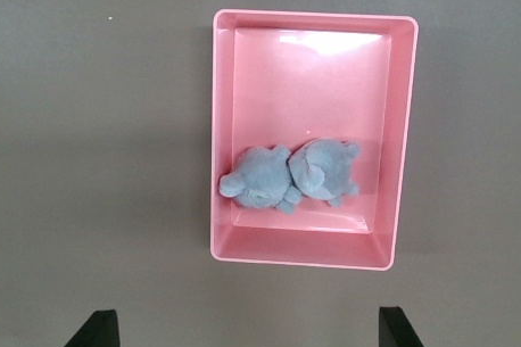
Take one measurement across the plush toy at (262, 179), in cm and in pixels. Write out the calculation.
Real size ≈ 8.3 cm
Opposite edges: (258, 207), (267, 148)
Size in the image = sqrt((267 - 258)^2 + (207 - 148)^2) = 60 px
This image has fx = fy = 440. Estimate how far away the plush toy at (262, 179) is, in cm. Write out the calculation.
Distance from the camera = focal length * real size / size in the image = 440 * 8.3 / 60 = 60.9 cm
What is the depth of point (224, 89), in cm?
58.5
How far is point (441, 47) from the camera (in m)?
0.599
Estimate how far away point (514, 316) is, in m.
0.674
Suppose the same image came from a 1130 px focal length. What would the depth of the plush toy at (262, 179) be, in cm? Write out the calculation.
Distance from the camera = focal length * real size / size in the image = 1130 * 8.3 / 60 = 156.3 cm
